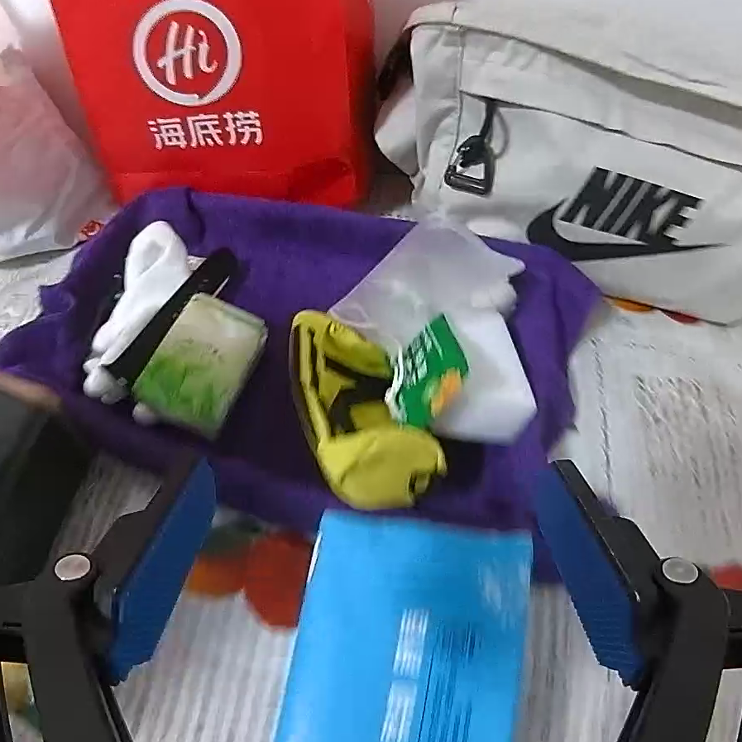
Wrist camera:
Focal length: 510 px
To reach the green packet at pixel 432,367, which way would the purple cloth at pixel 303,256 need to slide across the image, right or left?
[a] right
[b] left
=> a
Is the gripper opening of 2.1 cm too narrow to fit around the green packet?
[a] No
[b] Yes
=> b
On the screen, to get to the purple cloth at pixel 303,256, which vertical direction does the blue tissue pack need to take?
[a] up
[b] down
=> a
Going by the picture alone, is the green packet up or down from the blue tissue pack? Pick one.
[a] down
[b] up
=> b
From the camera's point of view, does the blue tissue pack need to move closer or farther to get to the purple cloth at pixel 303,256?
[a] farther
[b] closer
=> a
